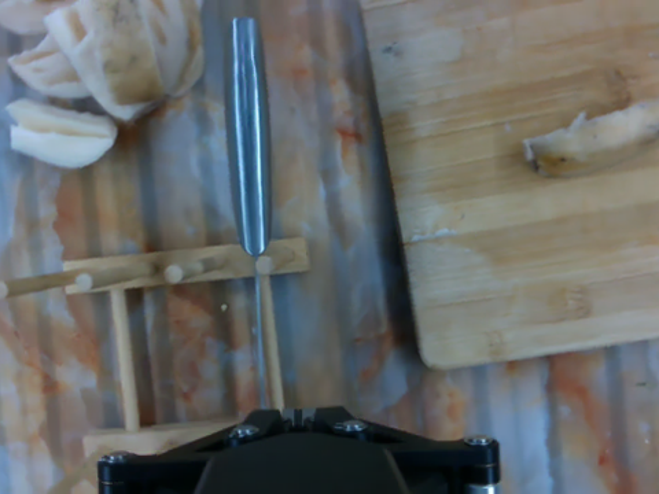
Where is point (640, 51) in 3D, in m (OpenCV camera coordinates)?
(0.179, -0.112, 0.367)

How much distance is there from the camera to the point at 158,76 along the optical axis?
14.14 inches

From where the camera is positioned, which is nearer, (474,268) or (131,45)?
(131,45)

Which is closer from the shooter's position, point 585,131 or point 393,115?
point 585,131

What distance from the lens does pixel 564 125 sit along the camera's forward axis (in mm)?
371

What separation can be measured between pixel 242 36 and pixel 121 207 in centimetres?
15.9

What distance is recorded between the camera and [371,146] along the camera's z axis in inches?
15.59

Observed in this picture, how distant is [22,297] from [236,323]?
0.15 metres

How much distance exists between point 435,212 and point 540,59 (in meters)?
0.11

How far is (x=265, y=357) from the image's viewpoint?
15.52 inches

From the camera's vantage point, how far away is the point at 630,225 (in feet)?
1.21

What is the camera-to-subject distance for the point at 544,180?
37.2 centimetres

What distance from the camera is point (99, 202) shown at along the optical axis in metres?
0.41

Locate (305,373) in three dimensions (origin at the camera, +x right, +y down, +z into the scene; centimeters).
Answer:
(-1.6, 8.3, 40.1)

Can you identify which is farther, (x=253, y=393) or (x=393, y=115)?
(x=253, y=393)

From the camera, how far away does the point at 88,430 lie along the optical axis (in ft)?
1.35

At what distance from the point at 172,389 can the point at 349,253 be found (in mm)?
148

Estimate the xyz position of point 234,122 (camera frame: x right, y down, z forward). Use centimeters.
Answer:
(-4.7, -6.1, 30.4)

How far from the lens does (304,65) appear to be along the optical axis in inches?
15.66

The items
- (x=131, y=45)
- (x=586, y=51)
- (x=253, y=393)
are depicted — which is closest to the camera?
(x=131, y=45)

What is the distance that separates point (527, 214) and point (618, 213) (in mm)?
51

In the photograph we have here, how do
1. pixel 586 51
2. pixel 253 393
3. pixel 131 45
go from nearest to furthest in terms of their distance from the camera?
1. pixel 131 45
2. pixel 586 51
3. pixel 253 393

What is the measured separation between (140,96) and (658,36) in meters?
0.30
